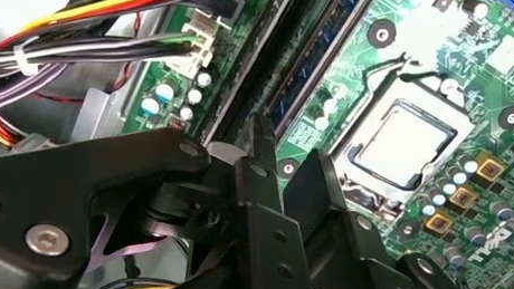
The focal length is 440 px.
1. How far should the jaws open to grab the processor socket?
Measured across, the processor socket comes to 5.6 cm.
2. How much distance separates the camera from the processor socket?
From the viewpoint of this photo, the processor socket is 20.4 cm away.
